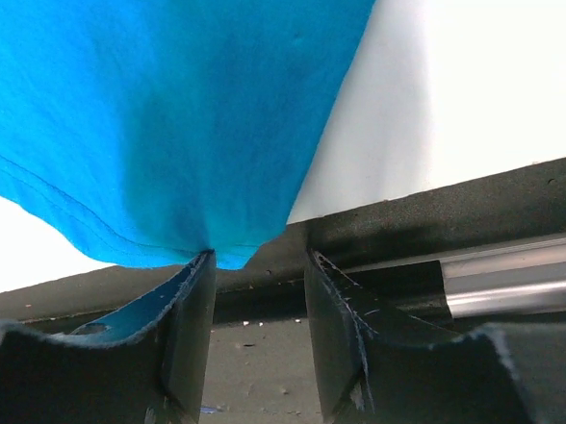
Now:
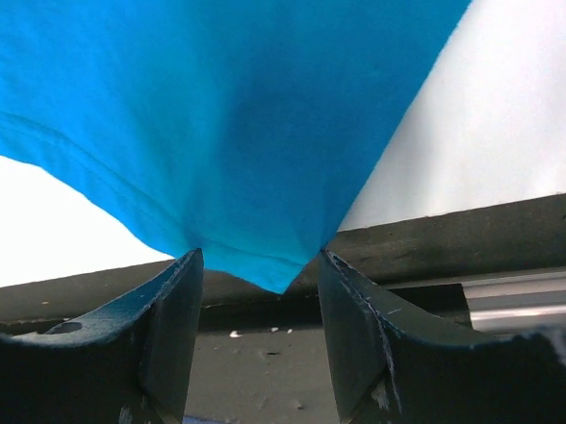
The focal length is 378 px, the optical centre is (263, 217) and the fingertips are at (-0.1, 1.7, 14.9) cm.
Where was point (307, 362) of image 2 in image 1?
[285, 352]
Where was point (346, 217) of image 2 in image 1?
[298, 207]
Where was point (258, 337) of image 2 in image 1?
[231, 332]
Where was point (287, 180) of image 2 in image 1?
[226, 173]
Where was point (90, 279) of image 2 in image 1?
[65, 283]
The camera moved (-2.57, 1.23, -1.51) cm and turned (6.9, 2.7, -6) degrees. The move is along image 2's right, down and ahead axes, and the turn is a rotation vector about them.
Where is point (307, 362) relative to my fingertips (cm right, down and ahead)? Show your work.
In image 1: (285, 352)
Lens distortion: small
Corrected for the turn = (285, 352) rotated by (-6.9, -2.7, 6) degrees = (250, 406)
Shift in x = 250 - 307 = -57 px
Pixels from centre = 250 - 263 = -13 px
Depth = (focal length * move right - pixels from centre * move ahead) / shift = (378 * (-2.57) - (-13) * (-1.51)) / (-57) = (-971.46 - 19.63) / (-57) = -991.09 / (-57) = 17.4 cm
Right of the camera = (x - centre x) * depth / focal length = (307 - 263) * 17.4 / 378 = 2.0 cm
Down from the camera = (y - centre y) * depth / focal length = (362 - 217) * 17.4 / 378 = 6.7 cm
From the fingertips = (right, down, depth) - fingertips = (2.0, 6.7, 17.4) - (-0.1, 1.7, 14.9) = (2.1, 5.0, 2.5) cm
Would the fingertips close on that exact spot? no
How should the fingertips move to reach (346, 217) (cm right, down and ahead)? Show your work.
In image 1: (298, 207)
Lens distortion: small
Corrected for the turn = (298, 207) rotated by (-6.9, -2.7, 6) degrees = (279, 255)
Shift in x = 279 - 346 = -67 px
Pixels from centre = 279 - 263 = 16 px
Depth = (focal length * move right - pixels from centre * move ahead) / shift = (378 * (-2.57) - 16 * (-1.51)) / (-67) = (-971.46 - (-24.16)) / (-67) = -947.3 / (-67) = 14.1 cm
Right of the camera = (x - centre x) * depth / focal length = (346 - 263) * 14.1 / 378 = 3.1 cm
Down from the camera = (y - centre y) * depth / focal length = (217 - 217) * 14.1 / 378 = 0.0 cm
From the fingertips = (right, down, depth) - fingertips = (3.1, 0.0, 14.1) - (-0.1, 1.7, 14.9) = (3.2, -1.7, -0.8) cm
Would the fingertips close on that exact spot? maybe
